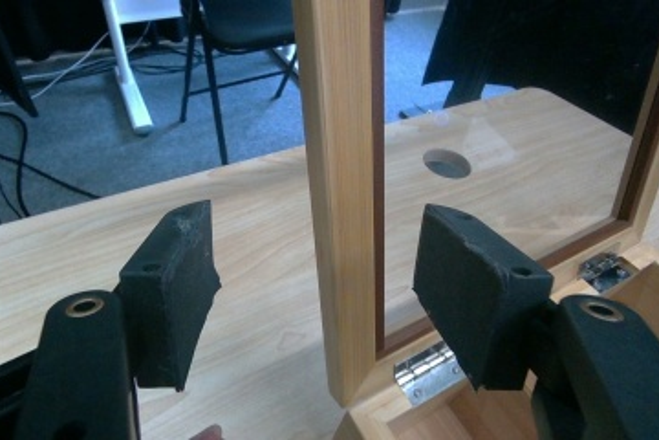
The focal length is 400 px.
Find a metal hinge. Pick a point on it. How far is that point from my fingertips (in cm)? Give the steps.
Where the fingertips would meet: at (316, 243), depth: about 11.2 cm
Metal hinge: at (427, 373), depth: about 18.4 cm
Ahead = object depth - fingertip depth = 18.4 - 11.2 = 7.2 cm
Right of the fingertips: about 5.9 cm
Down from the fingertips: about 6.5 cm
Distance = sqrt(ahead^2 + right^2 + down^2) = sqrt(7.2^2 + 5.9^2 + 6.5^2) = 11.4 cm
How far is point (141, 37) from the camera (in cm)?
175.6
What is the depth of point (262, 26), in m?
1.04
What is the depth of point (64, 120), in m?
1.44
